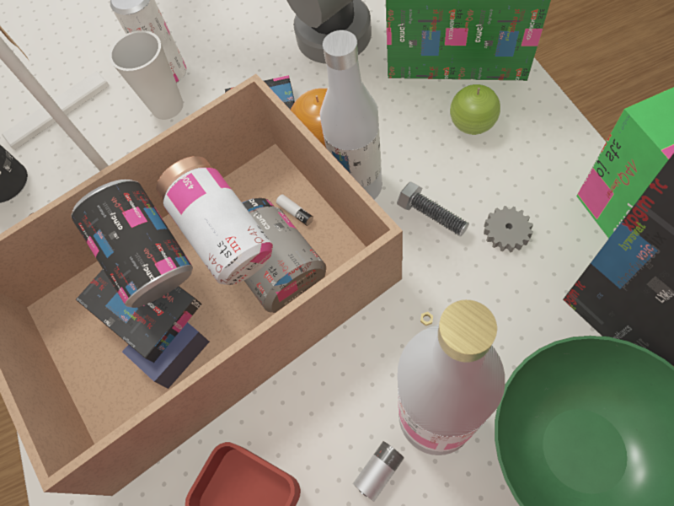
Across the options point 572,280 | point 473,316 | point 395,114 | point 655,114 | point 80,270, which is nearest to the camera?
point 473,316

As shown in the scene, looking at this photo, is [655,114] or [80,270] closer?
[655,114]

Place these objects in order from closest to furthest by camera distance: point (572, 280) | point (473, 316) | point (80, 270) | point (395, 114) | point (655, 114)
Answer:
1. point (473, 316)
2. point (655, 114)
3. point (572, 280)
4. point (80, 270)
5. point (395, 114)

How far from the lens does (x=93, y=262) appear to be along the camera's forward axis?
677mm

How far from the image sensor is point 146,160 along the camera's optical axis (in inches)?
23.92

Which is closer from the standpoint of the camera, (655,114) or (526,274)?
(655,114)

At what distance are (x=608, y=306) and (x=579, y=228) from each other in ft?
0.43

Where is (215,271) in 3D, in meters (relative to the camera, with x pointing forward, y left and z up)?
(0.518, 0.114, -0.018)

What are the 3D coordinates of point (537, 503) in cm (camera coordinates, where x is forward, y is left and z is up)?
(49.4, -18.0, -22.4)

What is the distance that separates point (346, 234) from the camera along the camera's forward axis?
658 millimetres

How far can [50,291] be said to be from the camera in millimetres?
666

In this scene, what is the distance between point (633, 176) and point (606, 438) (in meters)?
0.26

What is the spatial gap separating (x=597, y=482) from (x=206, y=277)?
1.513 ft

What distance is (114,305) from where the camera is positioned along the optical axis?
0.59 metres

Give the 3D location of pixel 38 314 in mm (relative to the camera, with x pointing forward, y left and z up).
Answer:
(655, 355, -74)

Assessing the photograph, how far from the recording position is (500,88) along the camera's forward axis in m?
0.73

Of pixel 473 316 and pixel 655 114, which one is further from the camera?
pixel 655 114

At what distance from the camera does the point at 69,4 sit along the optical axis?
2.923 ft

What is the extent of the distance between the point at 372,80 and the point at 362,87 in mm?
243

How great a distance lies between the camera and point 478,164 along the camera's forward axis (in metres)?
0.68

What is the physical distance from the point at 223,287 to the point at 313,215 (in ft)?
0.45

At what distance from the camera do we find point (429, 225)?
654 mm

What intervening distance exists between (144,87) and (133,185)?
215 millimetres
